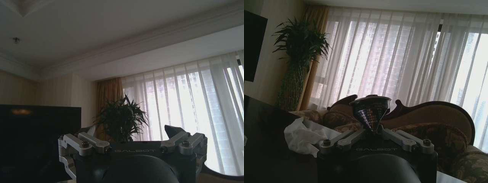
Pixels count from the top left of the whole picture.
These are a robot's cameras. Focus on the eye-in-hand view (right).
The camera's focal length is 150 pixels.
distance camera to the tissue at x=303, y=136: 0.39 m.
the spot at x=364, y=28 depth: 2.59 m.
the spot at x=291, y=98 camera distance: 2.54 m.
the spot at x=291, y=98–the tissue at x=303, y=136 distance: 2.40 m.
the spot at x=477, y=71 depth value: 2.02 m.
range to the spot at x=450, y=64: 2.14 m.
